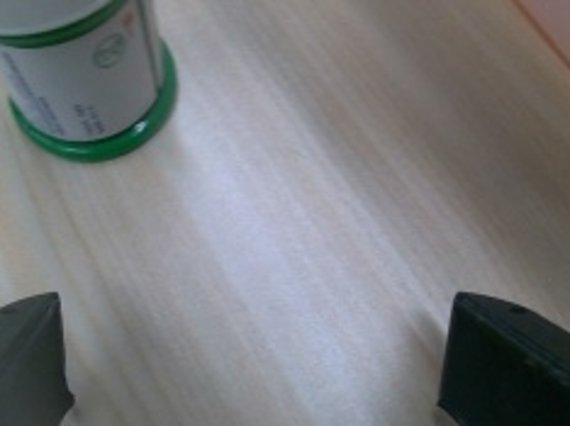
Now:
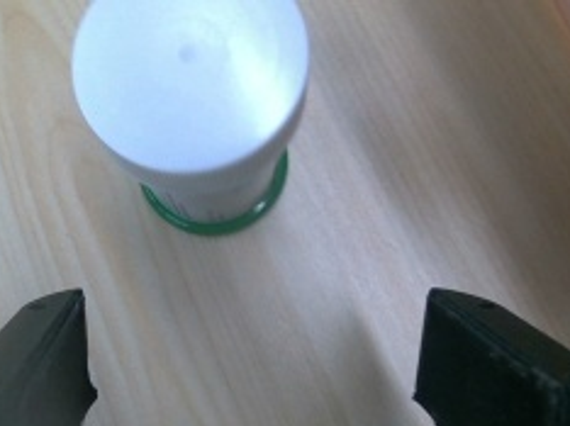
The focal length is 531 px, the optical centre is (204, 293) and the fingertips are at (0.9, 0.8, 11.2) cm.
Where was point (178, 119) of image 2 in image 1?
out of view
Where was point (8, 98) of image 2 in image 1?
out of view
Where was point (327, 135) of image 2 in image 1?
[215, 45]
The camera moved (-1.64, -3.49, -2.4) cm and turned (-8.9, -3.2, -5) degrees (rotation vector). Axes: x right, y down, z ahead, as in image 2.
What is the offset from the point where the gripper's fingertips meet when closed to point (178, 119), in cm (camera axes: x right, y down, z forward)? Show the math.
Match in image 1: out of view, so can't triangulate
Depth ≈ 8.6 cm
Right of the camera = (x - centre x) · depth / focal length = (178 - 204) · 8.6 / 531 = -0.4 cm
Down from the camera = (y - centre y) · depth / focal length = (119 - 293) · 8.6 / 531 = -2.8 cm
From the fingertips = (right, down, depth) - fingertips = (-0.4, -2.8, 8.6) - (0.9, 0.8, 11.2) = (-1.3, -3.6, -2.6) cm
Between the fingers? no
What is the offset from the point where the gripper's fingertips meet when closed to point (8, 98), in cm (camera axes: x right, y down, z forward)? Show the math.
Match in image 1: out of view, so can't triangulate
Depth ≈ 14.9 cm
Right of the camera = (x - centre x) · depth / focal length = (8 - 204) · 14.9 / 531 = -5.5 cm
Down from the camera = (y - centre y) · depth / focal length = (98 - 293) · 14.9 / 531 = -5.5 cm
From the fingertips = (right, down, depth) - fingertips = (-5.5, -5.5, 14.9) - (0.9, 0.8, 11.2) = (-6.4, -6.3, 3.7) cm
Between the fingers? no
